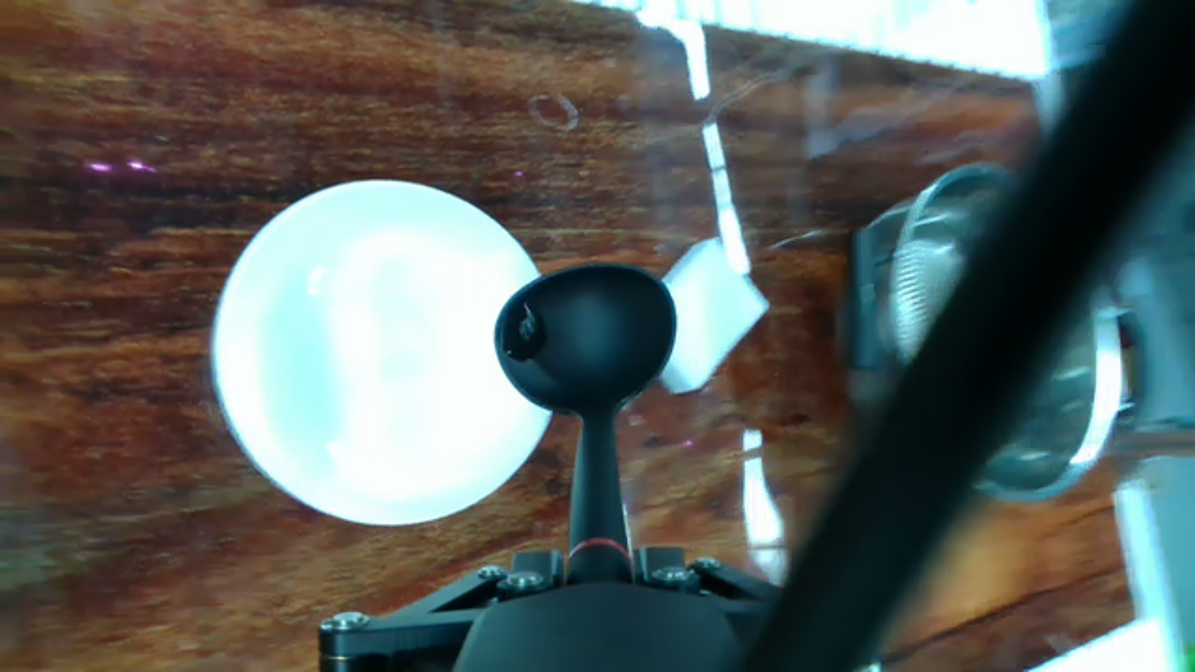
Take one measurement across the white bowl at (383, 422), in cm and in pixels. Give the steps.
Physical size ≈ 18.1 cm
Edges: (364, 181), (391, 524)
Apparent size = sqrt((391 - 364)^2 + (524 - 181)^2) = 344 px
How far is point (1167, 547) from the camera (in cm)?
98.0
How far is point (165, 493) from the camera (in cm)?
45.8
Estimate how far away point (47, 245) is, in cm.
44.2
